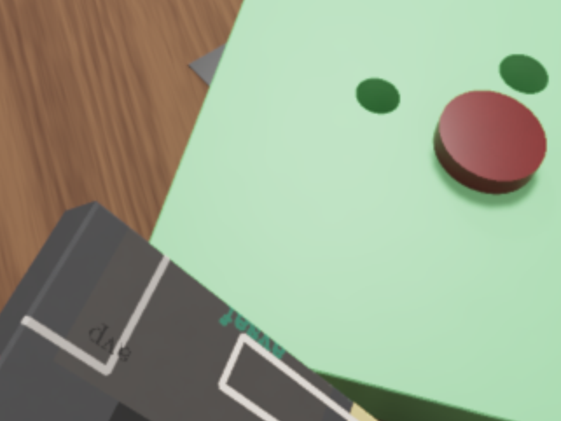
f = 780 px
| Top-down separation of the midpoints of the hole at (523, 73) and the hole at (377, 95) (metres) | 0.053 |
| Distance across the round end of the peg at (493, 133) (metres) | 0.034 |
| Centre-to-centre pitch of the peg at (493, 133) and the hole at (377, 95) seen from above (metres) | 0.038 |
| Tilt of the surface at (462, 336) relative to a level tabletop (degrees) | 0 |
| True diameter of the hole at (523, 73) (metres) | 0.017 |
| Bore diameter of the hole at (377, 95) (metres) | 0.015 |
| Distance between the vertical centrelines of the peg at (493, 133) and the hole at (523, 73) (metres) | 0.036 |
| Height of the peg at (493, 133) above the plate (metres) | 0.008 |
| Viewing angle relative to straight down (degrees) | 32 |
